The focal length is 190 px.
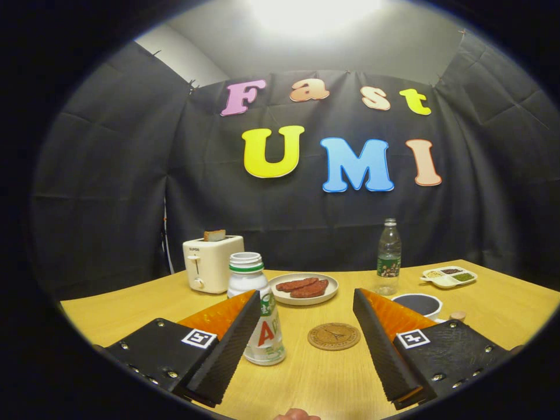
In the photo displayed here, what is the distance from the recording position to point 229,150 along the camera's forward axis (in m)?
0.929

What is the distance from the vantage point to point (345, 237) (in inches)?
31.52

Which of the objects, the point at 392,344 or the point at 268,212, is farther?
the point at 268,212

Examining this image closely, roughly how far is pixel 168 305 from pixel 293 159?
2.695 ft

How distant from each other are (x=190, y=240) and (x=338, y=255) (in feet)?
2.393

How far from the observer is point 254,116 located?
36.74 inches

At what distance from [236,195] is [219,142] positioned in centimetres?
36.7

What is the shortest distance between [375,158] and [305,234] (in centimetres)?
53.3

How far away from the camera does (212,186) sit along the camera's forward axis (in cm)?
91.8

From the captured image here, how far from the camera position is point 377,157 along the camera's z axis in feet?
2.631

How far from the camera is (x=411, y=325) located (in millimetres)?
67

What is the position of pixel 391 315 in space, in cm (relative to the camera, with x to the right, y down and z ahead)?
(6.4, 7.4, 8.4)

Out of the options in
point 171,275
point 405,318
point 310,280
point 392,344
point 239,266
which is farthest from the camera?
point 171,275

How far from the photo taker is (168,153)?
3.058ft

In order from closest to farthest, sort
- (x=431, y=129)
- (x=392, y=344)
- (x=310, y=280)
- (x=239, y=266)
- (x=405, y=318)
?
(x=392, y=344)
(x=405, y=318)
(x=239, y=266)
(x=310, y=280)
(x=431, y=129)

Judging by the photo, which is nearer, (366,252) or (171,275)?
(171,275)

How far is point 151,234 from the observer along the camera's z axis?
0.815 metres

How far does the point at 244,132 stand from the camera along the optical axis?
928mm

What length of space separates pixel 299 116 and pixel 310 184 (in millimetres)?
435

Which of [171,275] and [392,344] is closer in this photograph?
[392,344]

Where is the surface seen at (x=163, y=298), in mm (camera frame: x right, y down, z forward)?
(-332, 263, 396)

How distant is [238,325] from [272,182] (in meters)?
0.820

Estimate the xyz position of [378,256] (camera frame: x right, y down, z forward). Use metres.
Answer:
(0.232, 0.127, 0.398)
